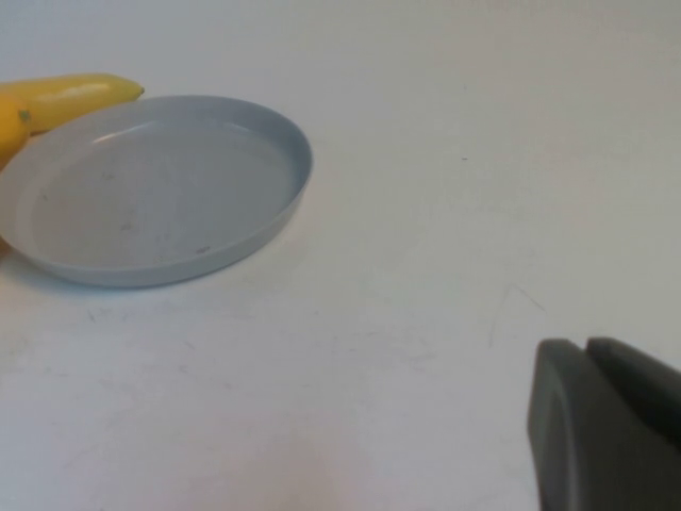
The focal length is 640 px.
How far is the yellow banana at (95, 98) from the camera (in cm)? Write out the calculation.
Physical size ~ 7.6 cm
Endpoints: (27, 106), (142, 93)
Size in pixels = sqrt((142 - 27)**2 + (106 - 93)**2) = 116 px
Depth = focal length * physical size / size in pixels = 640 * 7.6 / 116 = 41.9 cm
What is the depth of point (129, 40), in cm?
56.5
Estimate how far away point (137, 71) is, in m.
0.52
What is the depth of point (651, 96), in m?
0.47
